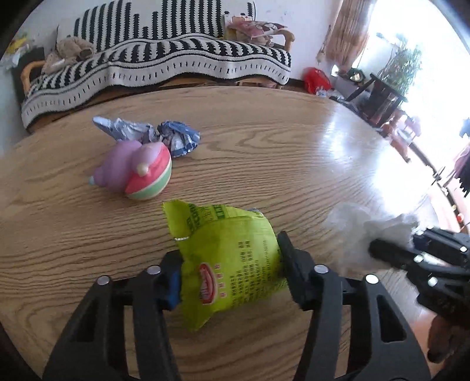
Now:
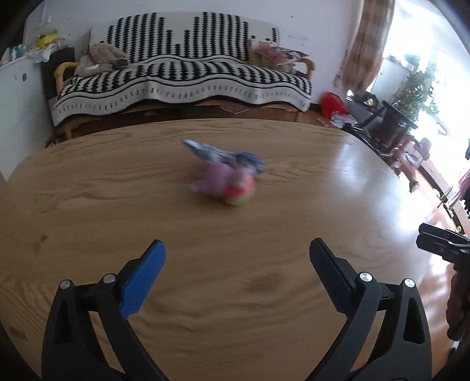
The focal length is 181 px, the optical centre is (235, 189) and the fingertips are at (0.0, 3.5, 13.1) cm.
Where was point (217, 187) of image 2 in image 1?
[112, 176]
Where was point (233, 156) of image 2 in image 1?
[153, 128]
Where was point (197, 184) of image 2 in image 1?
[94, 175]
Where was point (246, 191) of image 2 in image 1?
[148, 178]
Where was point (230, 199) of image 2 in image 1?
[130, 191]
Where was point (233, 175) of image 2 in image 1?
[135, 157]
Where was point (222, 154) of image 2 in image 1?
[137, 129]
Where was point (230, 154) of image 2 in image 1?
[151, 127]
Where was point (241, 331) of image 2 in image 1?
out of view
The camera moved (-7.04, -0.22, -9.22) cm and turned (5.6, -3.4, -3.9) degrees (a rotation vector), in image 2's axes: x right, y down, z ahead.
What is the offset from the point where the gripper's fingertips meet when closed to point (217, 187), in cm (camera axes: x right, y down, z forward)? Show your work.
Match in image 1: (112, 176)
Lens distortion: too large to triangulate
Estimated depth ≈ 22.7 cm
Right of the camera = (x - centre x) · depth / focal length = (217 - 235) · 22.7 / 181 = -2.3 cm
Down from the camera = (y - centre y) · depth / focal length = (187 - 189) · 22.7 / 181 = -0.3 cm
From the fingertips = (right, down, depth) - fingertips = (-2.3, -0.3, 22.7) - (0.0, 3.5, 13.1) = (-2.3, -3.8, 9.6) cm
Would the fingertips close on that exact spot? no
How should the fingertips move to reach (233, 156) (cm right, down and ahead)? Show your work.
Match in image 1: (153, 128)
Lens distortion: too large to triangulate
Estimated depth ≈ 27.6 cm
Right of the camera ≈ -0.3 cm
Down from the camera ≈ -5.2 cm
From the fingertips = (right, down, depth) - fingertips = (-0.3, -5.2, 27.6) - (0.0, 3.5, 13.1) = (-0.3, -8.7, 14.5) cm
Would the fingertips close on that exact spot? no
